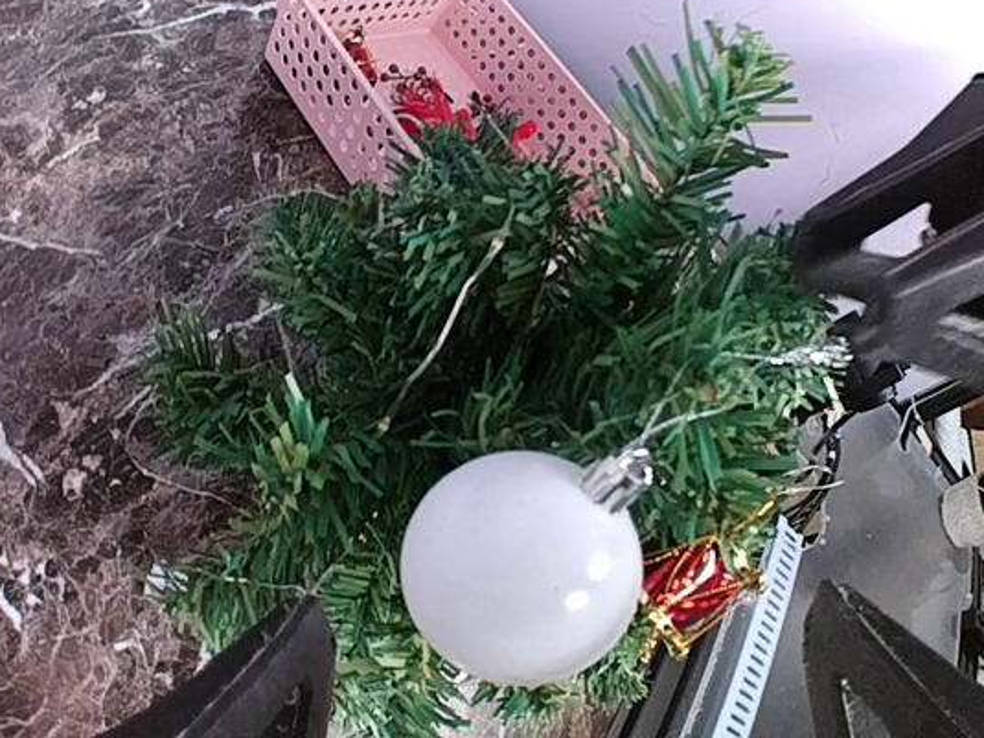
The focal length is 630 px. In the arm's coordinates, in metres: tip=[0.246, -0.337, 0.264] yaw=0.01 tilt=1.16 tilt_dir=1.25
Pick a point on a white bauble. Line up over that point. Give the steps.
White bauble: pixel (521, 571)
Where the gripper would land: (523, 640)
Offset right in the image ≈ -0.003 m
Offset up in the image ≈ 0.013 m
Image right, in the arm's axes = (cos(yaw), sin(yaw)) = (cos(0.01), sin(0.01)) = (1.000, 0.010)
Image up, in the arm's axes = (-sin(yaw), cos(yaw)) = (-0.010, 1.000)
Move = offset right * image right + offset up * image up = -0.003 * (1.000, 0.010) + 0.013 * (-0.010, 1.000) = (-0.003, 0.013) m
Goal = tip + move = (0.246, -0.337) + (-0.003, 0.013) = (0.243, -0.324) m
Distance to move = sqrt((-0.003)^2 + 0.013^2) = 0.013 m
Lined up before the move (within 0.02 m)? 0.013 < 0.02, so yes
